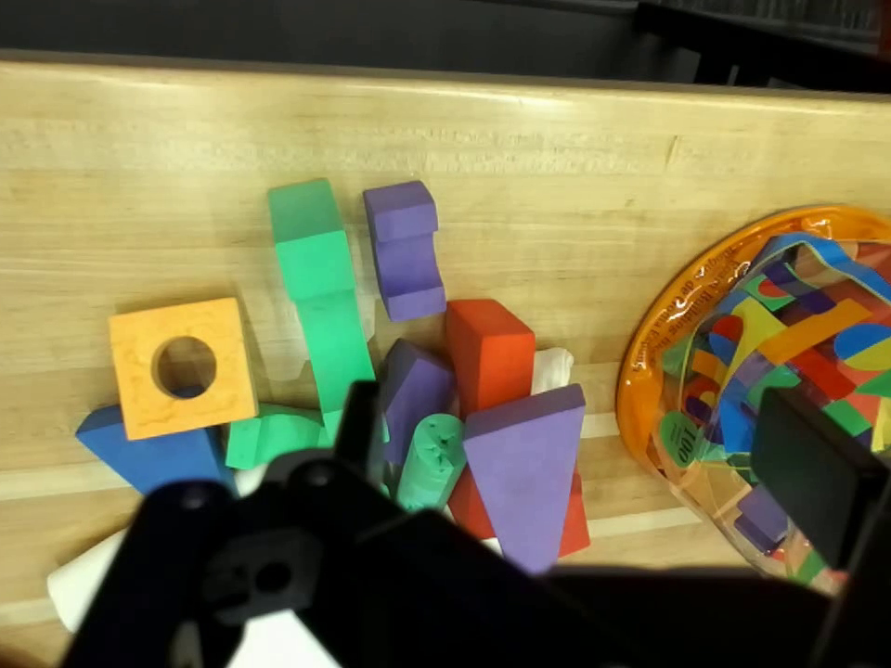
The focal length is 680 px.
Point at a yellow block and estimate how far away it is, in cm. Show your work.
Position in the image: (160, 414)
Edges: (116, 379), (246, 355)
Span in pixels = sqrt((246 - 116)**2 + (379 - 355)**2) = 132 px
Physical span ~ 7.5 cm
Distance from the camera = focal length * physical span / span in pixels = 680 * 7.5 / 132 = 38.6 cm
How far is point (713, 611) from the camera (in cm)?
8.7
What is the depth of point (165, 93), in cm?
36.0
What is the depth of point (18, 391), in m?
0.427
